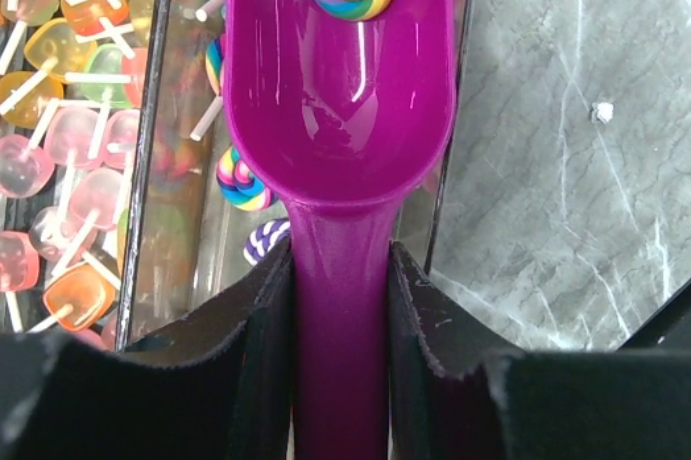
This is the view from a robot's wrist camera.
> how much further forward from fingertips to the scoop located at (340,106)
35 millimetres along the approach axis.
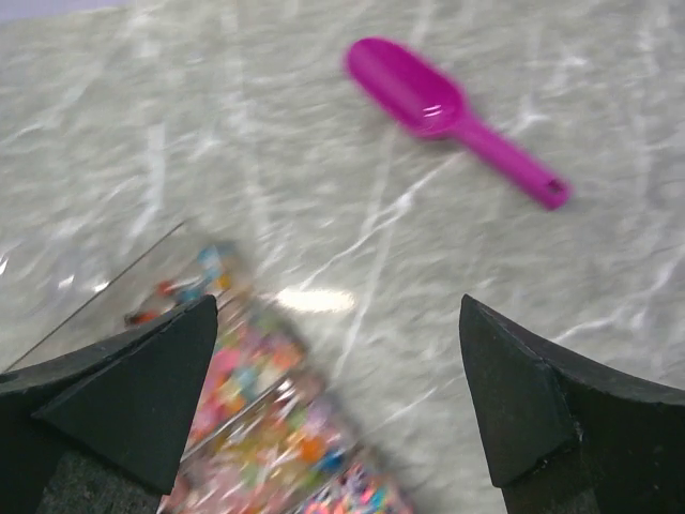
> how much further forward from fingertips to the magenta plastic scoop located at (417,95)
272 millimetres along the approach axis.
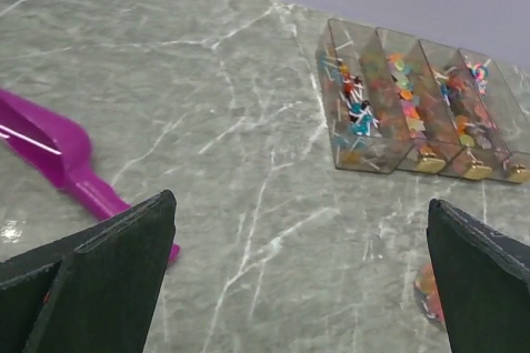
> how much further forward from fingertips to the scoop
153 millimetres along the approach axis.
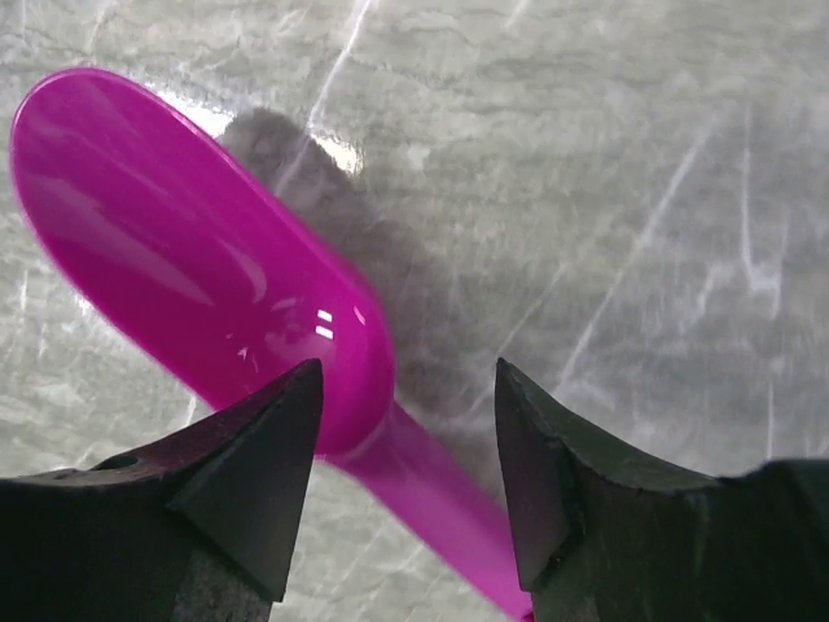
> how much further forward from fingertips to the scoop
17 millimetres along the approach axis.
